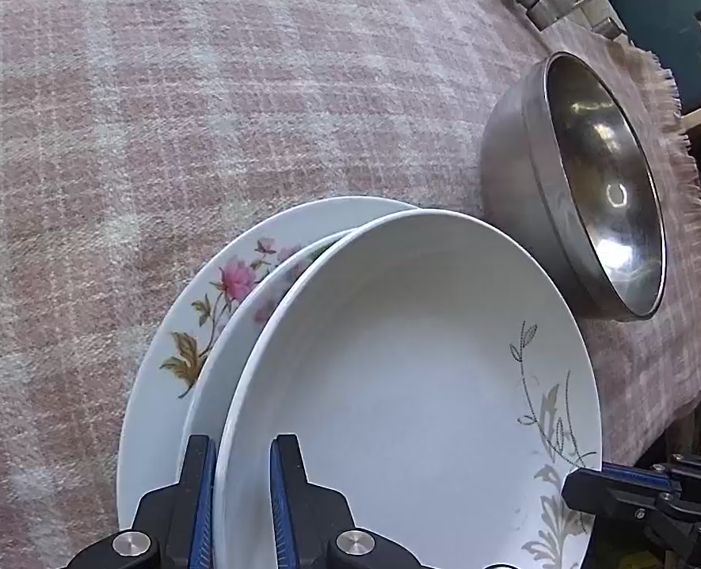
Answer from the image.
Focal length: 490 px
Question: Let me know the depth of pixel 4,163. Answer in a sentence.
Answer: It's about 134 mm away.

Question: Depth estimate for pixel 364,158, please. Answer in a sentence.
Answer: The camera is 219 mm from pixel 364,158.

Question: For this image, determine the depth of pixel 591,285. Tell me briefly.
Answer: Roughly 197 mm.

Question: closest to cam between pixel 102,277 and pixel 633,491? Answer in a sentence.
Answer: Pixel 102,277 is closer to the camera.

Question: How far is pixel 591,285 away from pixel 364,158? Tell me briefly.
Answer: Estimated: 116 mm.

